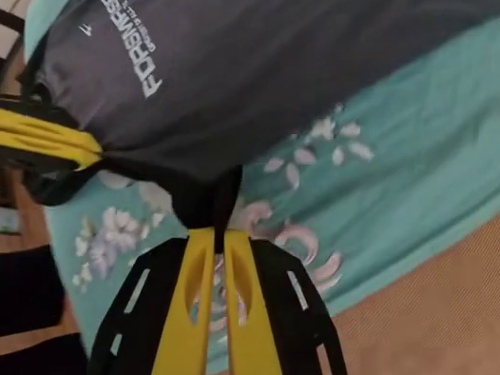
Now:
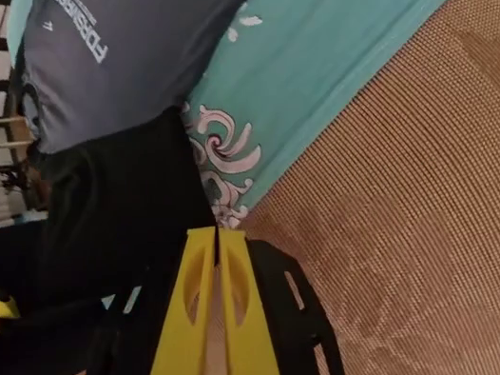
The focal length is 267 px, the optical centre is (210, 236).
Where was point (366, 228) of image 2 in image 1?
[408, 367]
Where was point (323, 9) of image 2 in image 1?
[433, 164]
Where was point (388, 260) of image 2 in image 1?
out of view
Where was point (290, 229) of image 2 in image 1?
[342, 357]
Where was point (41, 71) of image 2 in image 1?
[63, 76]
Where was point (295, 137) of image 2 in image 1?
[373, 278]
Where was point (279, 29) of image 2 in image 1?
[388, 165]
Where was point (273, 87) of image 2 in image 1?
[367, 223]
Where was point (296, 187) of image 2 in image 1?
[359, 321]
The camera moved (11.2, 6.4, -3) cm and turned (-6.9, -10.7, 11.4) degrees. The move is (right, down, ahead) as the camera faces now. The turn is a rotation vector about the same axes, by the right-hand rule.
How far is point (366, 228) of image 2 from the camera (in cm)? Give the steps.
In image 1: (408, 367)
Lens distortion: too large to triangulate
Estimated depth: about 19.3 cm
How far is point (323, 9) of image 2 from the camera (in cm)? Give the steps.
In image 1: (433, 164)
Lens distortion: too large to triangulate
Estimated depth: about 16.2 cm
